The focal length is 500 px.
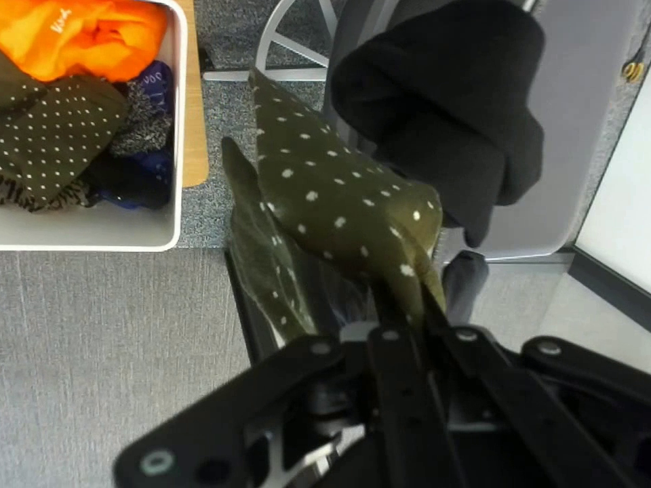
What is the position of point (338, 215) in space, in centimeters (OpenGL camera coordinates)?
(0.4, 0.9, -15.9)

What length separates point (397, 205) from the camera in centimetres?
16.2

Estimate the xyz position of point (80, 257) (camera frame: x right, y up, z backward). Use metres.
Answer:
(-0.722, -0.039, -1.442)

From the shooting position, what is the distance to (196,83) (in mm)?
690

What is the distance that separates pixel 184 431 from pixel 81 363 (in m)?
1.751

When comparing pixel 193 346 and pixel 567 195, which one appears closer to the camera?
pixel 567 195

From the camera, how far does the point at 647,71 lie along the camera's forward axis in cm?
170.9

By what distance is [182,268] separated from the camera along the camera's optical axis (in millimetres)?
1555

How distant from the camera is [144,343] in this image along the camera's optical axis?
5.409 feet

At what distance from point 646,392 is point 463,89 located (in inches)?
8.34

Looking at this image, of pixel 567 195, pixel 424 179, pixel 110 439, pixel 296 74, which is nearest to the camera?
pixel 424 179

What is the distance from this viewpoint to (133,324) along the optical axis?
160.0cm

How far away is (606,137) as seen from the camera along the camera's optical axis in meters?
1.799

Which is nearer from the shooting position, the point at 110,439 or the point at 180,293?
the point at 180,293

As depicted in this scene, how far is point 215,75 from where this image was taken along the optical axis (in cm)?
123.1

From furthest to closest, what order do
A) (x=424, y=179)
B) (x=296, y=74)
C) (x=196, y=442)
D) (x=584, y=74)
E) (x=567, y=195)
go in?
1. (x=296, y=74)
2. (x=567, y=195)
3. (x=584, y=74)
4. (x=424, y=179)
5. (x=196, y=442)

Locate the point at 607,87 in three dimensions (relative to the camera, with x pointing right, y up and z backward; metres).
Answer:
(0.450, 0.251, -0.811)

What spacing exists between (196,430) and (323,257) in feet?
0.266

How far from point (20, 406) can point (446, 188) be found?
1813 mm

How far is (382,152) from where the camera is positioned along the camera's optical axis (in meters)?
0.310

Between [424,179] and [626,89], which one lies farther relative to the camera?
[626,89]

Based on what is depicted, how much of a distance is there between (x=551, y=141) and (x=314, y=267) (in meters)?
0.774

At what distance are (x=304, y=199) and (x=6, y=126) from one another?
56.8cm
